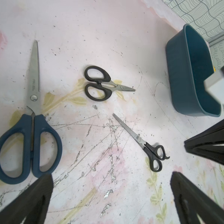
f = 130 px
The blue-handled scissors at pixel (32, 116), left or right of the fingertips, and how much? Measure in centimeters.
Left: 9.8 centimeters
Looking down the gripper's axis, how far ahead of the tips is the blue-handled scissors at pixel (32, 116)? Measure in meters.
0.072 meters
